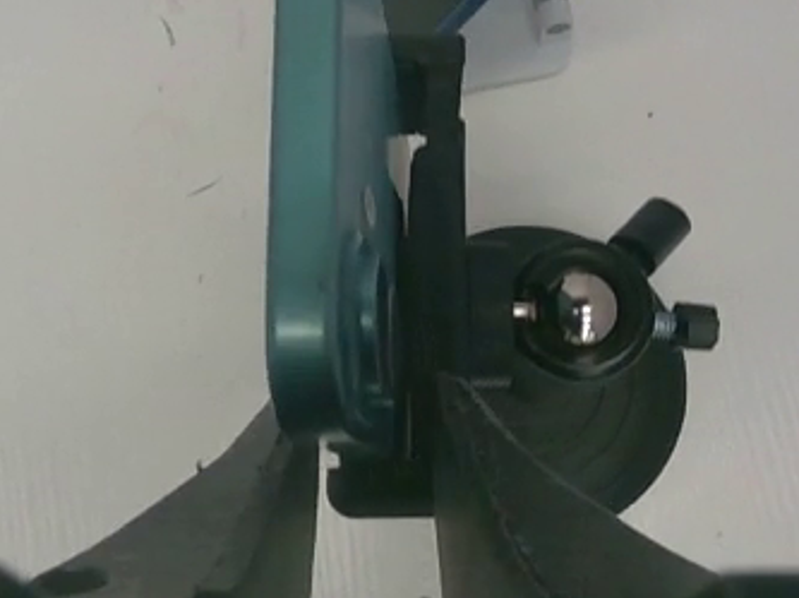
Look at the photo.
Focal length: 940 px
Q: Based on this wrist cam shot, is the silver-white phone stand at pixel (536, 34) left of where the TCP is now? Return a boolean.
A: False
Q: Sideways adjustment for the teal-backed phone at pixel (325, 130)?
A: 0.5 cm left
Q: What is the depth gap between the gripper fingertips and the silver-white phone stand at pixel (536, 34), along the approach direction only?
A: Approximately 22.5 cm
